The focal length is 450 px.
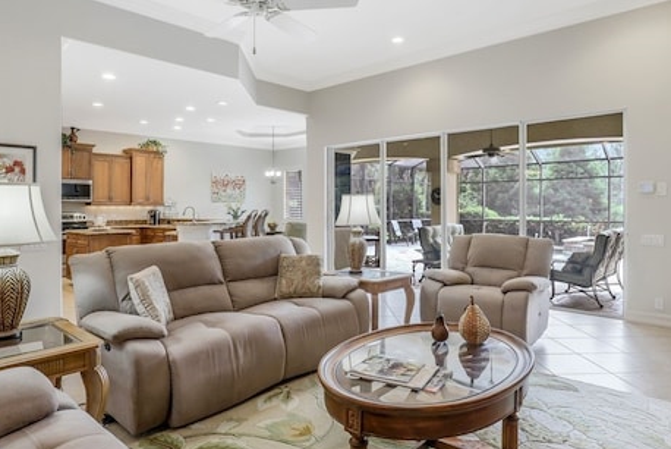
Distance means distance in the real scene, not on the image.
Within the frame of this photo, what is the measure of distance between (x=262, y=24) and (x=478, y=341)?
4.27 meters

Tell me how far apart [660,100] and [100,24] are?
18.4ft

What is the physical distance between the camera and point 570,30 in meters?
4.88

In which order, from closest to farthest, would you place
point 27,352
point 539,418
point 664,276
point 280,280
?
1. point 27,352
2. point 539,418
3. point 280,280
4. point 664,276

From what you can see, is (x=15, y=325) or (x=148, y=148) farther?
(x=148, y=148)

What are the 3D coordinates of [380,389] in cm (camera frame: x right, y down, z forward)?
(19, 69, 192)

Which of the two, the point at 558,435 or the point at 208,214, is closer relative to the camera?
the point at 558,435

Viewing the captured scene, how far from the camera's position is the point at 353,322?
363 centimetres

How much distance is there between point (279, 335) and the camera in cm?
308

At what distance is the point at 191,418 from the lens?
2.60 metres

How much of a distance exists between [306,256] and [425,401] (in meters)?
2.20

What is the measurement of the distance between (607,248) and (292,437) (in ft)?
13.9

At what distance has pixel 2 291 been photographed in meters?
2.27

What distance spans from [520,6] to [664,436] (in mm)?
4155

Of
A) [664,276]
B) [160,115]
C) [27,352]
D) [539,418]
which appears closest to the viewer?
[27,352]

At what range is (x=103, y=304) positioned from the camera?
297cm

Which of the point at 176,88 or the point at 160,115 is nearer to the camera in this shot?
the point at 176,88

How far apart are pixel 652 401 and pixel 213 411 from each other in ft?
8.96

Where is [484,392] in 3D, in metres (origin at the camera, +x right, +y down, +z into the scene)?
(0.60, 0.68, 1.83)

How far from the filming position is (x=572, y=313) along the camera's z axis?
508cm

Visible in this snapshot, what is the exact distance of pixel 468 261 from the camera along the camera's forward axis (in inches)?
178

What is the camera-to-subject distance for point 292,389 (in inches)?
122

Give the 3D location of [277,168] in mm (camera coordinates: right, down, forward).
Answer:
(-1570, -1554, 12275)
